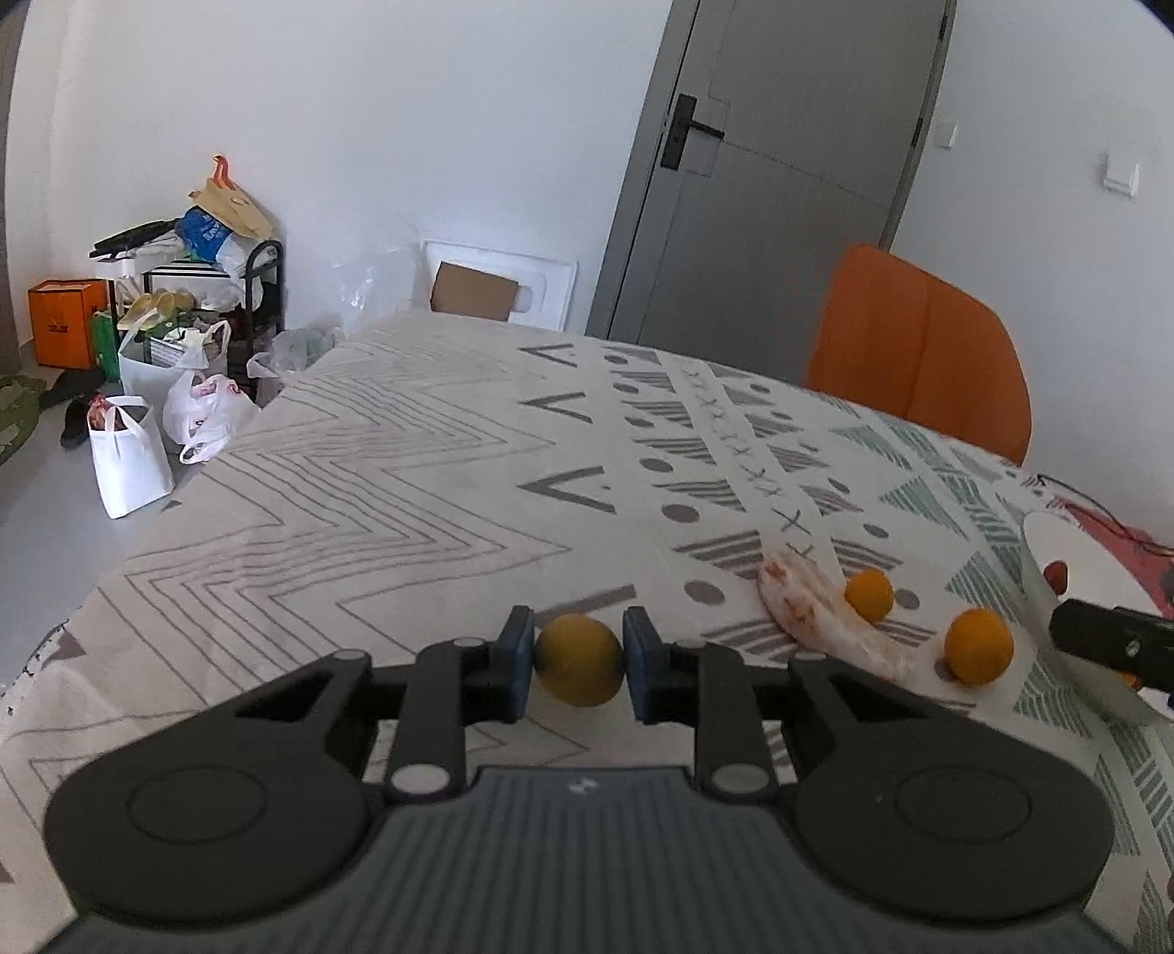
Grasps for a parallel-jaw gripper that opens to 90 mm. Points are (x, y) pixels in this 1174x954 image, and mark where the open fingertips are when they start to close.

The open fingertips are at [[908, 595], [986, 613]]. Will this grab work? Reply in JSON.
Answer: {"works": false, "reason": "misses"}

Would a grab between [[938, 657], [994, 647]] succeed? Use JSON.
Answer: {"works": true}

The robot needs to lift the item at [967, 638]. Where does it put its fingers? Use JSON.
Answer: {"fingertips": [[919, 611], [1021, 693]]}

